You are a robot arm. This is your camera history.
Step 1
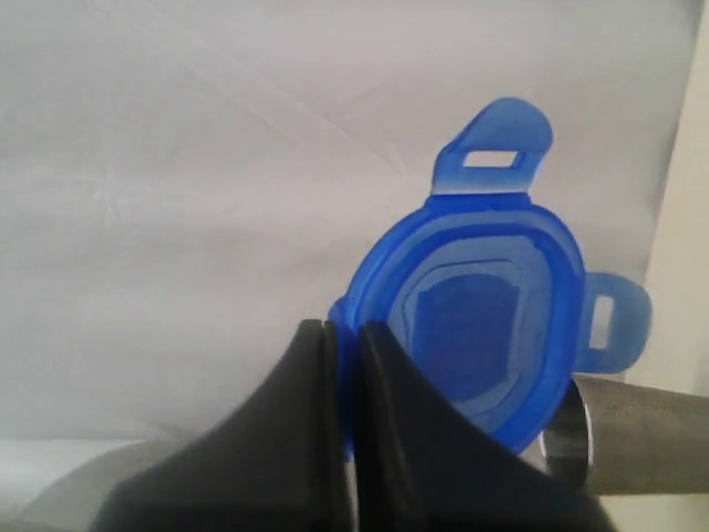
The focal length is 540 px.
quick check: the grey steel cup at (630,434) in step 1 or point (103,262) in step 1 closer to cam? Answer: The grey steel cup at (630,434) in step 1.
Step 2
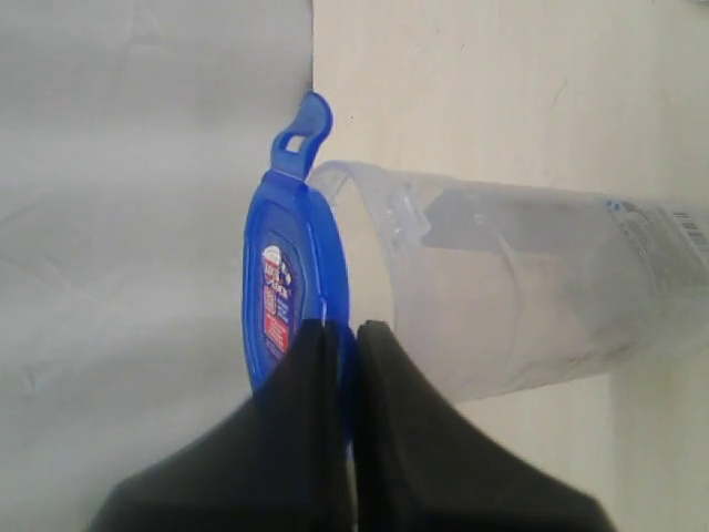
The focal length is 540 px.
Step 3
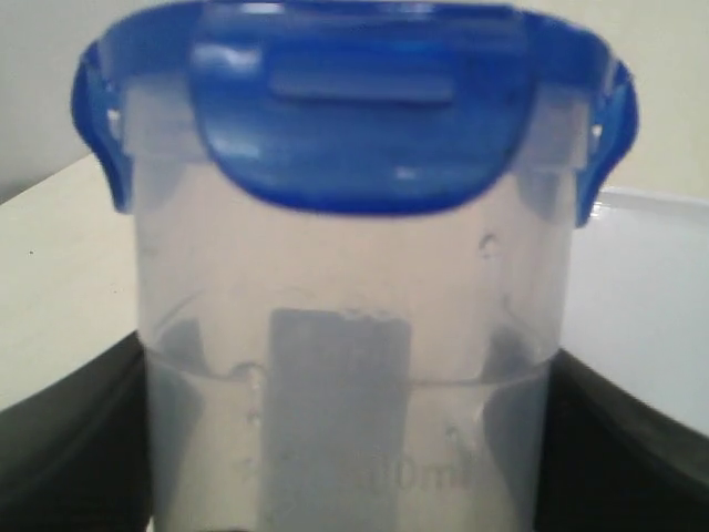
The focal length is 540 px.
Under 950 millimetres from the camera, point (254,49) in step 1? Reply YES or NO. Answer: YES.
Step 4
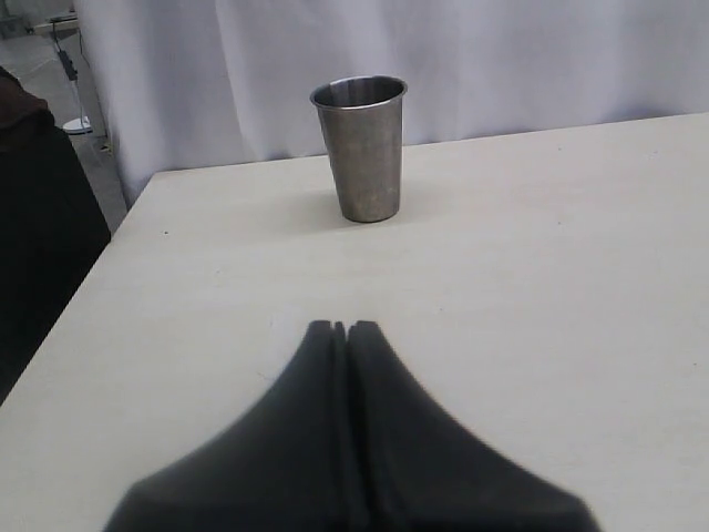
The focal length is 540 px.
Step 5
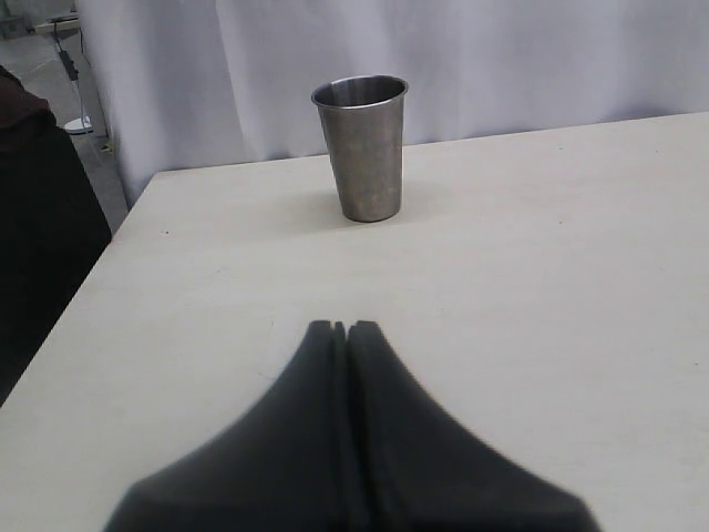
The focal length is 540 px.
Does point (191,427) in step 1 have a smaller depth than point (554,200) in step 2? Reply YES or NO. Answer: NO.
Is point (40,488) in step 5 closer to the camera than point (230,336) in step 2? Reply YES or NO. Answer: YES.
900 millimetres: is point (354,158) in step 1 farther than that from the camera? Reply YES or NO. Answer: NO.
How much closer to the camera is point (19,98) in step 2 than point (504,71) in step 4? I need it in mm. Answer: 167 millimetres.
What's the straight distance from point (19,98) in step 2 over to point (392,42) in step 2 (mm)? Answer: 329 millimetres.
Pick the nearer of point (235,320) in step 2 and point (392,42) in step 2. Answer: Point (392,42) in step 2.
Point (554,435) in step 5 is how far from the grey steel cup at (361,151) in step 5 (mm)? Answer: 278 millimetres.
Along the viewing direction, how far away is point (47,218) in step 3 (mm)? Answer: 413 millimetres.
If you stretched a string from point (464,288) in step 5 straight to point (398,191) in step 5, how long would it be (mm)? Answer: 140 millimetres.
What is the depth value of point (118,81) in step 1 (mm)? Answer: 488 millimetres.
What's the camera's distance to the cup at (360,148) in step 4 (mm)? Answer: 483 millimetres.
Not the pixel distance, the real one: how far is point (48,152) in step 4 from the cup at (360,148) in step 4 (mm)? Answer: 310 millimetres.
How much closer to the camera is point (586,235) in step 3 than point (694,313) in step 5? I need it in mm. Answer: 78 millimetres.
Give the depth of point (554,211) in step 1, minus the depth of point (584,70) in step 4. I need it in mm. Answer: -150 millimetres.
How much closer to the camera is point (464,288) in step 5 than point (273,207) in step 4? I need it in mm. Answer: 154 millimetres.
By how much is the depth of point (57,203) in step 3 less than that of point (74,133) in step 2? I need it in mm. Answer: 71 millimetres.
